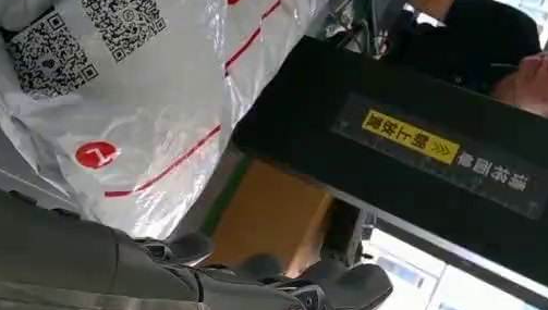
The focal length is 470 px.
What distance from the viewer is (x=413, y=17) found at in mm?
1036

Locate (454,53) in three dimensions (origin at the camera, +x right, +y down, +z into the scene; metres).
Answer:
(0.385, -0.217, 1.004)

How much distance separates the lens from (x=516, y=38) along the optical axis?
97.2 cm

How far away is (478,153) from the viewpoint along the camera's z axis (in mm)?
442

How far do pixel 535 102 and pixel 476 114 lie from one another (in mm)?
454

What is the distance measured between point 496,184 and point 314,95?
7.83 inches

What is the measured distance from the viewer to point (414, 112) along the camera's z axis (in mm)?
473

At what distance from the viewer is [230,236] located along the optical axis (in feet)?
2.087

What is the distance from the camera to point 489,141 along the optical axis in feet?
1.454

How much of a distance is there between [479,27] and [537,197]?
26.94 inches

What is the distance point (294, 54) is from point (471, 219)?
25.3cm

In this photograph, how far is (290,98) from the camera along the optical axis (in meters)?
0.514

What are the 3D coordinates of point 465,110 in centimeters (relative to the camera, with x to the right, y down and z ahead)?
(18.7, -4.4, 46.1)

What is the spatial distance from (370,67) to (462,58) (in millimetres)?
588

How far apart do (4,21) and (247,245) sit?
1.499 feet

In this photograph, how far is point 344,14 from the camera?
27.35 inches

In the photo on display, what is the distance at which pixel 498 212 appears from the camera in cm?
41.9

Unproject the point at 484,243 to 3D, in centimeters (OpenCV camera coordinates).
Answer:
(18.2, 7.7, 41.4)
